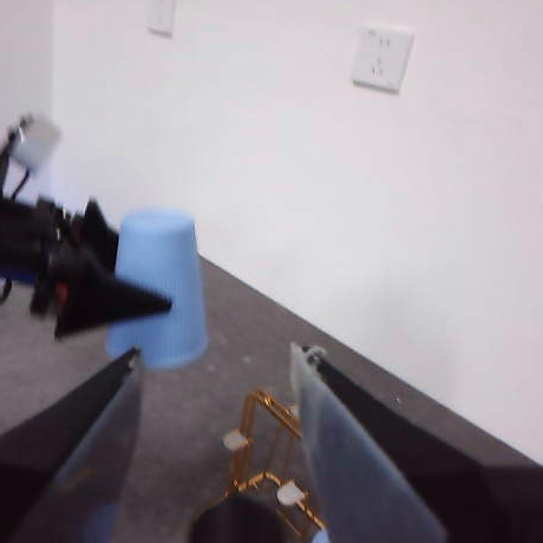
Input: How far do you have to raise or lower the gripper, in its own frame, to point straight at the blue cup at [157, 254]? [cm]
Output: down by 5.8 centimeters
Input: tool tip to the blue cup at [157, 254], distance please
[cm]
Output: about 25.0 centimeters
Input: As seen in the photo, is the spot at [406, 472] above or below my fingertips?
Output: below
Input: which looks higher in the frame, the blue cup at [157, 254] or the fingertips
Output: the blue cup at [157, 254]
